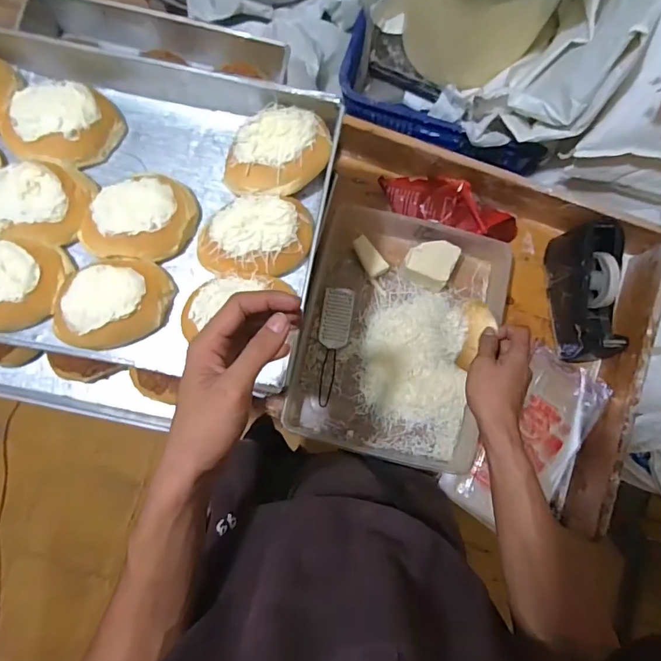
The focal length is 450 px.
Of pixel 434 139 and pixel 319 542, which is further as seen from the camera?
pixel 434 139

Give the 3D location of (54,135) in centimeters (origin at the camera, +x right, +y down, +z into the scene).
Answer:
(-31.1, -21.9, 52.1)

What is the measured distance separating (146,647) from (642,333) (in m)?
0.714

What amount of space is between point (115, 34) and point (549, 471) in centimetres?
89.2

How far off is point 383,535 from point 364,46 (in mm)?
895

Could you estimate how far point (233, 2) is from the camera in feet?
3.544

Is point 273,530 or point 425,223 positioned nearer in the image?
point 273,530

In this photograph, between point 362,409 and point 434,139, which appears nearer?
point 362,409

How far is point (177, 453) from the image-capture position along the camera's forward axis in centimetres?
30.8

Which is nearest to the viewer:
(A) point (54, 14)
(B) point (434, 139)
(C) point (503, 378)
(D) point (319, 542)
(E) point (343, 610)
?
(E) point (343, 610)

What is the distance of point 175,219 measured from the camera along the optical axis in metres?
0.521

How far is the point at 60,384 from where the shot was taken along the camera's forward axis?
585 millimetres

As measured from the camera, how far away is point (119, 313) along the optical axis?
48.5 cm

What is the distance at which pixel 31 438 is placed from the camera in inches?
58.87

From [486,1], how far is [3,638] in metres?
2.049

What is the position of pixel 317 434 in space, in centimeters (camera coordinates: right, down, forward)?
(-1.9, 16.1, 70.4)

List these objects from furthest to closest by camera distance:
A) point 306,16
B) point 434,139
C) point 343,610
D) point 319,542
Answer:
point 306,16, point 434,139, point 319,542, point 343,610

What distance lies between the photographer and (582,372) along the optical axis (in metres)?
0.720

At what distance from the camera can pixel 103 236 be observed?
1.663 ft

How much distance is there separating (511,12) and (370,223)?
0.381 meters

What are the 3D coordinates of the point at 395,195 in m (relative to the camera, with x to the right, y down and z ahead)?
(0.104, -0.215, 0.731)

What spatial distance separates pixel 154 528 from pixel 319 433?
1.339ft

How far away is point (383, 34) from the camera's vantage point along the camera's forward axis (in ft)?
3.006
